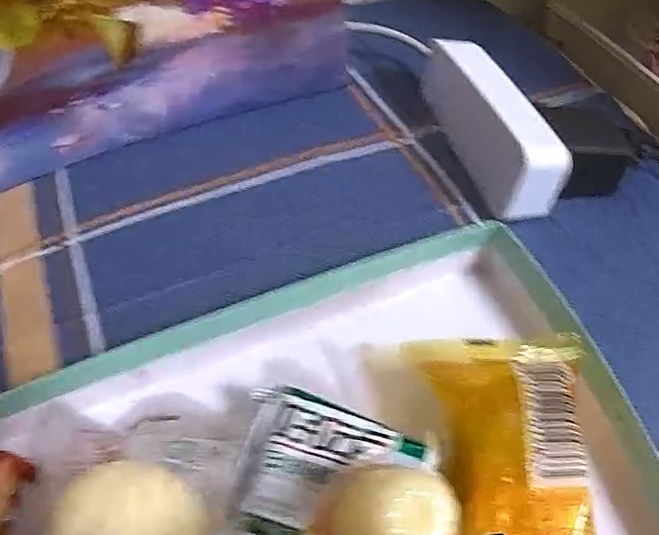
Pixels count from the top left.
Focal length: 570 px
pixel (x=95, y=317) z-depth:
25.0 cm.
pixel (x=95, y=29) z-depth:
27.3 cm.
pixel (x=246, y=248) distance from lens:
27.7 cm.
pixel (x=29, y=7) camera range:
24.8 cm.
